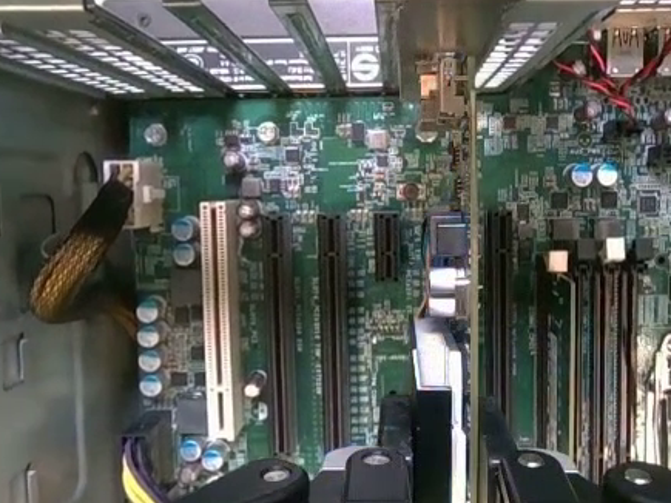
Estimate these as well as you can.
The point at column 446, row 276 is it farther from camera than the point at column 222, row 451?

No

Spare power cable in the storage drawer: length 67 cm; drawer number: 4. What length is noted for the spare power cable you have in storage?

67 cm

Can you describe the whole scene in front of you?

I'm looking down into an open metal computer case with a green circuit board inside. The board has several long slots, many small components and bundles of cable plugged in at the left. My dark gripper fingers are at the bottom edge, near a narrow upright object seen edge-on.

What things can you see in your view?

Green circuit board, expansion slots, capacitors, cables, metal case, gripper fingers

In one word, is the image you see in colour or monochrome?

Colour

